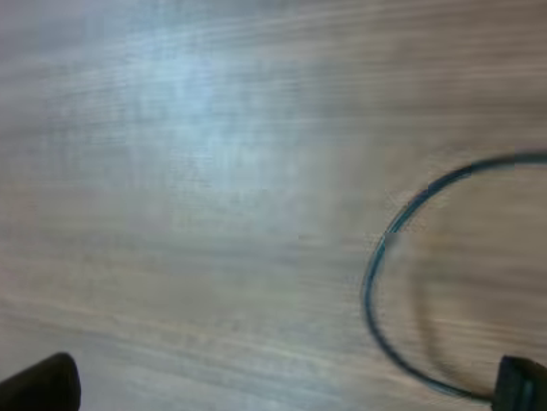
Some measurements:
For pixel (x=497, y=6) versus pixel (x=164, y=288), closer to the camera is pixel (x=497, y=6).
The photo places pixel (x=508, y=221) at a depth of 15 cm.
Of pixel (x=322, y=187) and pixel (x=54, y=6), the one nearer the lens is pixel (x=322, y=187).
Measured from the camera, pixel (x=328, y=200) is 17 cm away.
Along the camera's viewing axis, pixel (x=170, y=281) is 22 cm out.
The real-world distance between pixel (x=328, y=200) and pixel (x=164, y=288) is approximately 10 cm.
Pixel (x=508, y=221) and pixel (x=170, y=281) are 15 cm apart.
